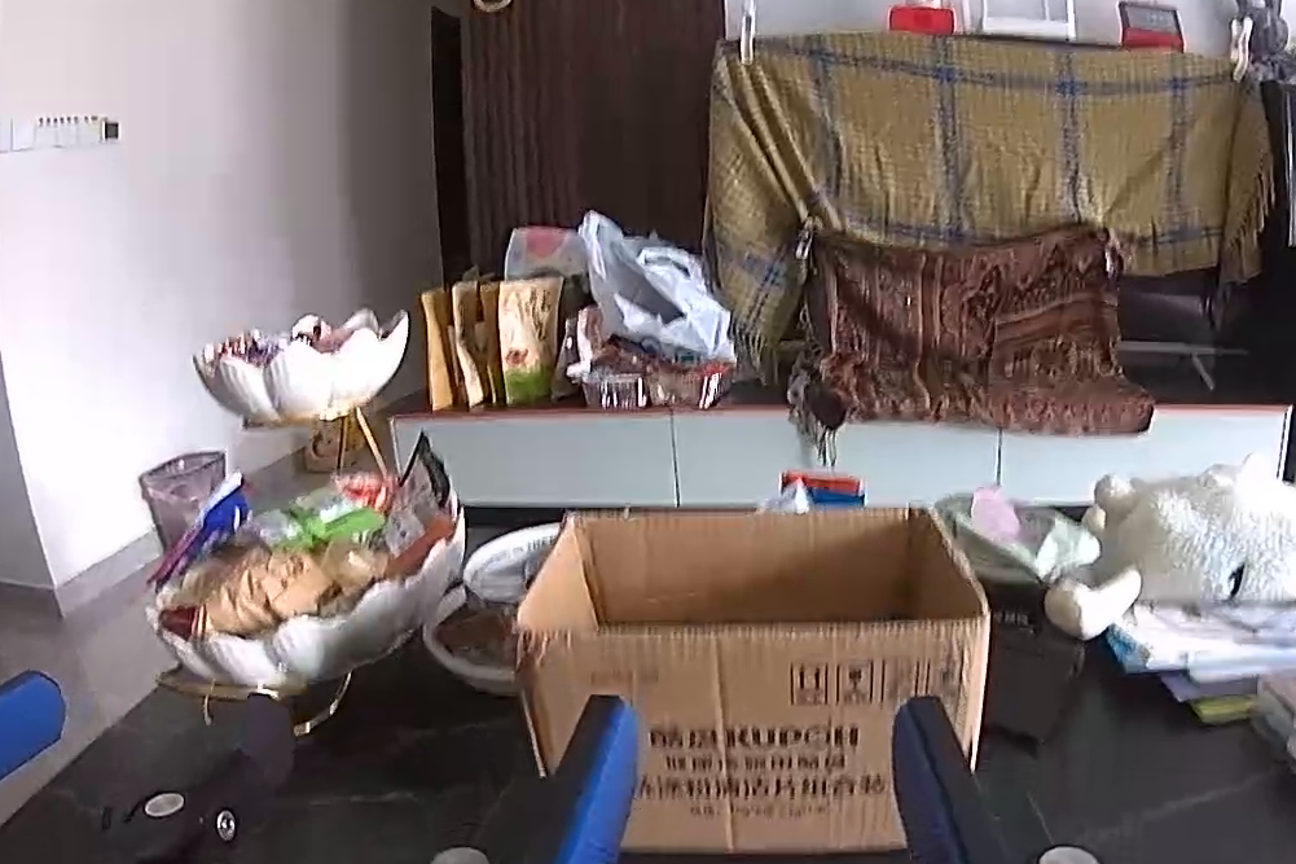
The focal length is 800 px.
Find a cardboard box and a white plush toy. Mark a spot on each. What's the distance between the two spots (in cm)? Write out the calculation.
Cardboard box: pixel (768, 643), depth ≈ 36.3 cm
White plush toy: pixel (1228, 531), depth ≈ 55.5 cm
Difference in the image plane ≈ 36.8 cm
Depth difference = 55.5 − 36.3 = 19.2 cm
Total distance = √(difference in the image plane² + depth difference²) = √(36.8² + 19.2²) = 41.5 cm
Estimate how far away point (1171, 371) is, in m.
1.631
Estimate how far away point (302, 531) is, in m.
0.522
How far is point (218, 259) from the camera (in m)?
2.196
